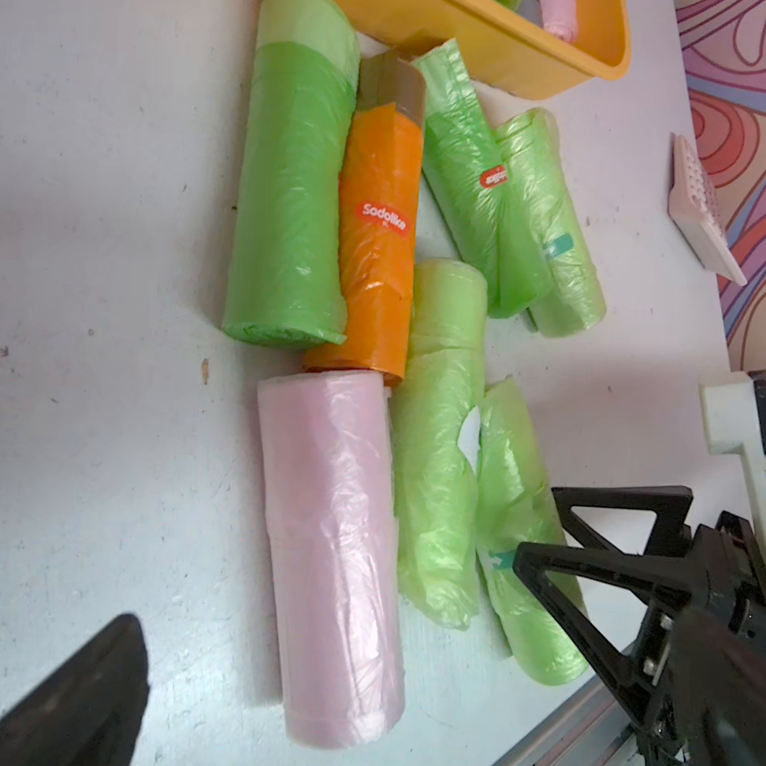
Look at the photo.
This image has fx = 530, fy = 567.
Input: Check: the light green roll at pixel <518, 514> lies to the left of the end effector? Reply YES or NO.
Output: NO
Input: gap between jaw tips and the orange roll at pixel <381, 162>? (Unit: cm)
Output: 19.6 centimeters
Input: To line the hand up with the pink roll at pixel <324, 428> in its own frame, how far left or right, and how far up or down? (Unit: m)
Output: 0.030 meters left, 0.030 meters down
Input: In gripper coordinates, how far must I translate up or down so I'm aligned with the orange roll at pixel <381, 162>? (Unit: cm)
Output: 4.9 centimeters up
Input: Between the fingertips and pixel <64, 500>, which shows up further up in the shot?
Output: pixel <64, 500>
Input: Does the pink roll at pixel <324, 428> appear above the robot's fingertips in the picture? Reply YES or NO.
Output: YES
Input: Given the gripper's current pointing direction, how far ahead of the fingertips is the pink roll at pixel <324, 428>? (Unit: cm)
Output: 10.6 centimeters
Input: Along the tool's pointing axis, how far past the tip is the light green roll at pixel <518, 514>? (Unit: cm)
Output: 14.6 centimeters
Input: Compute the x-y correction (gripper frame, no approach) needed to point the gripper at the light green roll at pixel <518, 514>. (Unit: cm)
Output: 6.1 centimeters right, 10.9 centimeters down
